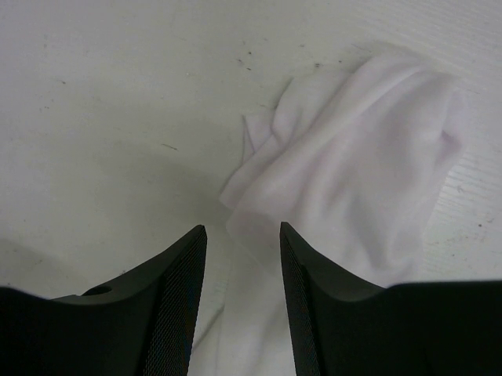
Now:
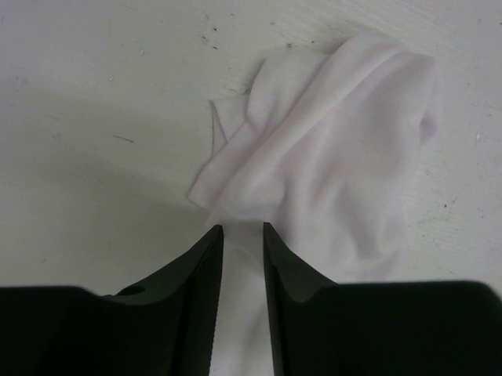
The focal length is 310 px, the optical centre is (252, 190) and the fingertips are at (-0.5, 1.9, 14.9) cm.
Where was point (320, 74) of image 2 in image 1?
[340, 92]
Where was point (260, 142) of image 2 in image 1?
[282, 152]
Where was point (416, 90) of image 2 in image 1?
[430, 107]
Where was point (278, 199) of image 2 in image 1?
[291, 204]
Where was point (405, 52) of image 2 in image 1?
[426, 71]
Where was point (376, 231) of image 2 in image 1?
[385, 242]
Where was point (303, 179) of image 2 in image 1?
[317, 187]
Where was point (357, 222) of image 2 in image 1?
[367, 232]
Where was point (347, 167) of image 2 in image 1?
[360, 178]
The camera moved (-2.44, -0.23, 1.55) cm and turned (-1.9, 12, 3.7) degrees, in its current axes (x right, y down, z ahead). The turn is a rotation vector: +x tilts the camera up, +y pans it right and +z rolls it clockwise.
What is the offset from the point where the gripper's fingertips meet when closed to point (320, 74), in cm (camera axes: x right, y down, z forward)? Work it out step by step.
Same point in image 1: (340, 92)
Lens distortion: small
Corrected for the turn = (340, 92) rotated by (1.9, -12, -3.7) degrees = (267, 81)
Disparity in x = 267 - 320 = -53 px
Pixels from centre = 267 - 252 = 15 px
Depth = (focal length × move right - pixels from centre × move ahead) / disparity = (310 × (-2.44) - 15 × 1.55) / (-53) = (-756.4 - 23.25) / (-53) = -779.65 / (-53) = 14.7 cm
Right of the camera = (x - centre x) × depth / focal length = (320 - 252) × 14.7 / 310 = 3.2 cm
Down from the camera = (y - centre y) × depth / focal length = (74 - 190) × 14.7 / 310 = -5.5 cm
From the fingertips = (right, down, depth) - fingertips = (3.2, -5.5, 14.7) - (-0.5, 1.9, 14.9) = (3.7, -7.4, -0.2) cm
Between the fingers? no
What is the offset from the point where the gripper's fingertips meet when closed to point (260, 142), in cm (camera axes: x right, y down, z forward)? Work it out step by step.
Same point in image 1: (282, 152)
Lens distortion: small
Corrected for the turn = (282, 152) rotated by (1.9, -12, -3.7) degrees = (214, 142)
Disparity in x = 214 - 260 = -46 px
Pixels from centre = 214 - 252 = -38 px
Depth = (focal length × move right - pixels from centre × move ahead) / disparity = (310 × (-2.44) - (-38) × 1.55) / (-46) = (-756.4 - (-58.9)) / (-46) = -697.5 / (-46) = 15.2 cm
Right of the camera = (x - centre x) × depth / focal length = (260 - 252) × 15.2 / 310 = 0.4 cm
Down from the camera = (y - centre y) × depth / focal length = (142 - 190) × 15.2 / 310 = -2.4 cm
From the fingertips = (right, down, depth) - fingertips = (0.4, -2.4, 15.2) - (-0.5, 1.9, 14.9) = (0.9, -4.3, 0.3) cm
Between the fingers? no
